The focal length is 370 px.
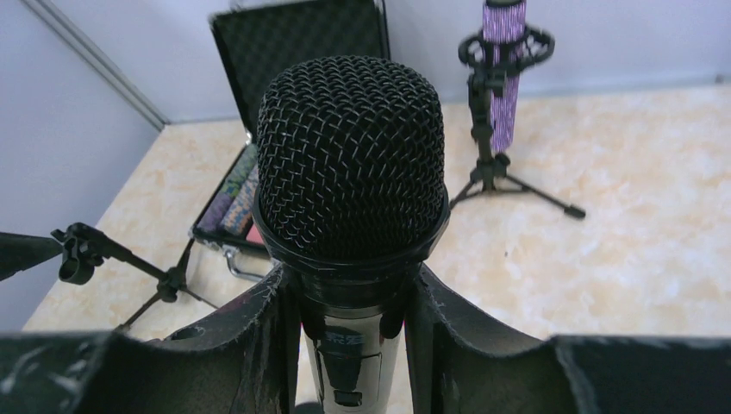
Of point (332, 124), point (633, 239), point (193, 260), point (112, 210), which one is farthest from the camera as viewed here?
point (112, 210)

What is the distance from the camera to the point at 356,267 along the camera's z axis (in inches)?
3.18

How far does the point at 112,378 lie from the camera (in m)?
0.035

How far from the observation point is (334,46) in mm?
531

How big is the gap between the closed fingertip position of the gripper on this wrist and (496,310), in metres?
0.323

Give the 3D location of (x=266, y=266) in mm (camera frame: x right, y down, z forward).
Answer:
(-148, 86, 558)

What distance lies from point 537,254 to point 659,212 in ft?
0.463

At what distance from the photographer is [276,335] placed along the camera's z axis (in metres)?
0.087

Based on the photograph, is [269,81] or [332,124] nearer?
[332,124]

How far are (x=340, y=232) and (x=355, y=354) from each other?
0.168ft

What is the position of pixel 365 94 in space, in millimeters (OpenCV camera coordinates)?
(0, -23, 74)

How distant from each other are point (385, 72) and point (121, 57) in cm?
92.7

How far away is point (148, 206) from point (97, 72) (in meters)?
0.335

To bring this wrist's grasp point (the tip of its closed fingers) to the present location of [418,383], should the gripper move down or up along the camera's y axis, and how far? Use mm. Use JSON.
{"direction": "down", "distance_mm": 28}

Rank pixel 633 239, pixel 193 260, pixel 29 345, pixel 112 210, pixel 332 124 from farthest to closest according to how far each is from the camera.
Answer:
pixel 112 210 > pixel 193 260 > pixel 633 239 > pixel 332 124 > pixel 29 345

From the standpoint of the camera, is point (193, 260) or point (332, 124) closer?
point (332, 124)

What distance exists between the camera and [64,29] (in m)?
0.731

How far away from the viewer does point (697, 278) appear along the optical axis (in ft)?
1.221

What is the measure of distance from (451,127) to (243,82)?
36.2 cm

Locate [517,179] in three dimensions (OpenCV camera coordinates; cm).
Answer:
(20.1, -3.9, 49.2)

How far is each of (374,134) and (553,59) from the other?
59.9 cm

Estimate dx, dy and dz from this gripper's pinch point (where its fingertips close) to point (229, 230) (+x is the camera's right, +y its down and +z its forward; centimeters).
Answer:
(-20.6, 1.2, 42.7)

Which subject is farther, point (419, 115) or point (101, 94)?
point (101, 94)

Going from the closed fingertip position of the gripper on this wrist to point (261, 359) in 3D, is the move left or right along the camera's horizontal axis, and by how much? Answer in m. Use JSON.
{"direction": "left", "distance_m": 0.017}

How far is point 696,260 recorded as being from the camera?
38.1 cm

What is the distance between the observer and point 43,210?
730mm

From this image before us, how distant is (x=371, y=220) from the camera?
78 millimetres
